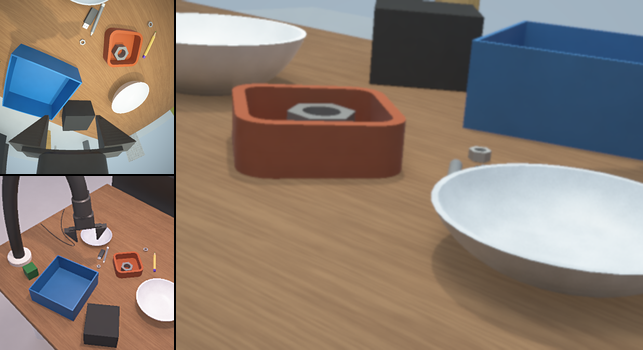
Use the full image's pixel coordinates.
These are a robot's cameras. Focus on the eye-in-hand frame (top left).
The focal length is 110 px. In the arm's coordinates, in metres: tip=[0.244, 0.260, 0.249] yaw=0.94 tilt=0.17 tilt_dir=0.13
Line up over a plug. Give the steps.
Plug: pixel (90, 18)
Spot straight below the gripper: (64, 56)
Gap right in the image ≈ 0.059 m
Gap up in the image ≈ 0.101 m
Image right, in the arm's axes = (cos(yaw), sin(yaw)) = (cos(0.94), sin(0.94)) = (0.590, 0.808)
Image up, in the arm's axes = (-sin(yaw), cos(yaw)) = (-0.808, 0.590)
Move = gap right × image right + gap up × image up = 0.059 × (0.590, 0.808) + 0.101 × (-0.808, 0.590) = (-0.047, 0.107) m
Target = tip + move = (0.244, 0.260) + (-0.047, 0.107) = (0.197, 0.367) m
Length of the move = √((-0.047)² + 0.107²) = 0.117 m
Already lined up (within 0.02 m)? 0.117 ≥ 0.02, so no
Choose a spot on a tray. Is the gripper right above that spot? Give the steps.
Tray: pixel (124, 40)
Spot straight below the gripper: (64, 56)
Gap right in the image ≈ 0.160 m
Gap up in the image ≈ 0.052 m
Image right, in the arm's axes = (cos(yaw), sin(yaw)) = (cos(0.94), sin(0.94)) = (0.590, 0.808)
Image up, in the arm's axes = (-sin(yaw), cos(yaw)) = (-0.808, 0.590)
Move = gap right × image right + gap up × image up = 0.160 × (0.590, 0.808) + 0.052 × (-0.808, 0.590) = (0.052, 0.160) m
Target = tip + move = (0.244, 0.260) + (0.052, 0.160) = (0.296, 0.420) m
Length of the move = √(0.052² + 0.160²) = 0.168 m
Lined up (within 0.02 m)? 0.168 ≥ 0.02, so no
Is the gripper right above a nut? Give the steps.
Nut: pixel (82, 43)
Spot straight below the gripper: (64, 56)
Gap right in the image ≈ 0.045 m
Gap up in the image ≈ 0.035 m
Image right, in the arm's axes = (cos(yaw), sin(yaw)) = (cos(0.94), sin(0.94)) = (0.590, 0.808)
Image up, in the arm's axes = (-sin(yaw), cos(yaw)) = (-0.808, 0.590)
Move = gap right × image right + gap up × image up = 0.045 × (0.590, 0.808) + 0.035 × (-0.808, 0.590) = (-0.002, 0.057) m
Target = tip + move = (0.244, 0.260) + (-0.002, 0.057) = (0.242, 0.317) m
Length of the move = √((-0.002)² + 0.057²) = 0.057 m
Lined up (within 0.02 m)? 0.057 ≥ 0.02, so no
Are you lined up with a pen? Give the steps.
Pen: pixel (97, 18)
Spot straight below the gripper: (64, 56)
Gap right in the image ≈ 0.077 m
Gap up in the image ≈ 0.100 m
Image right, in the arm's axes = (cos(yaw), sin(yaw)) = (cos(0.94), sin(0.94)) = (0.590, 0.808)
Image up, in the arm's axes = (-sin(yaw), cos(yaw)) = (-0.808, 0.590)
Move = gap right × image right + gap up × image up = 0.077 × (0.590, 0.808) + 0.100 × (-0.808, 0.590) = (-0.035, 0.121) m
Target = tip + move = (0.244, 0.260) + (-0.035, 0.121) = (0.209, 0.381) m
Length of the move = √((-0.035)² + 0.121²) = 0.126 m
Lined up (within 0.02 m)? 0.126 ≥ 0.02, so no
